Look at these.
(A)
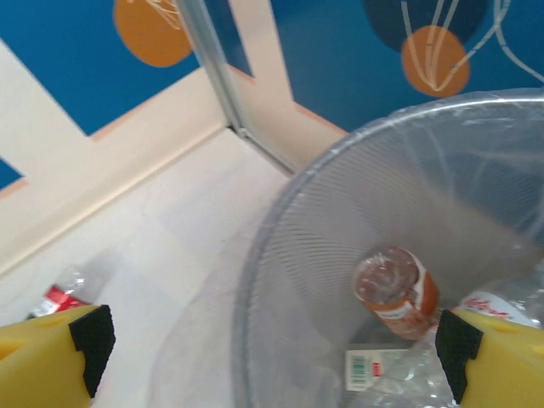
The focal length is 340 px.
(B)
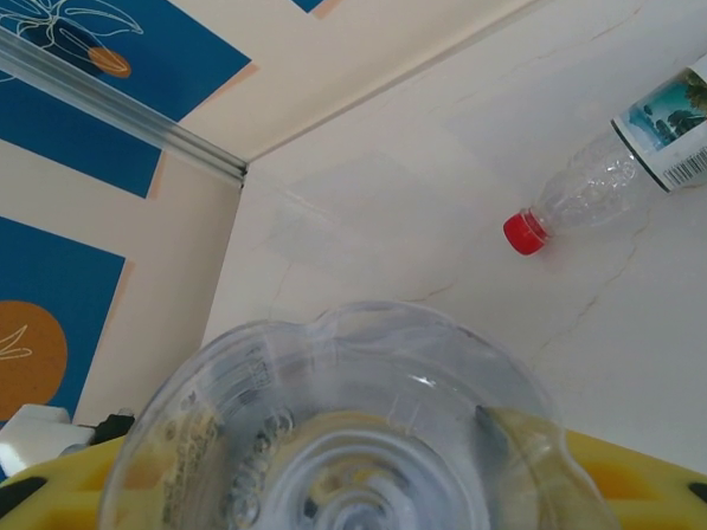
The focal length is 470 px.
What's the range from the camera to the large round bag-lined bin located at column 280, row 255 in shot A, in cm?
about 18.9 cm

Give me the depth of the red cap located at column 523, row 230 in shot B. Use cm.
about 33.6 cm

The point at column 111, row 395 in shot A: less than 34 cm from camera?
nope

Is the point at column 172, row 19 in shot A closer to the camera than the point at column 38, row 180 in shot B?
yep

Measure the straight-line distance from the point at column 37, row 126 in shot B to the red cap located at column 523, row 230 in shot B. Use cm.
about 72.1 cm

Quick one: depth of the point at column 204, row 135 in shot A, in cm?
about 73.4 cm

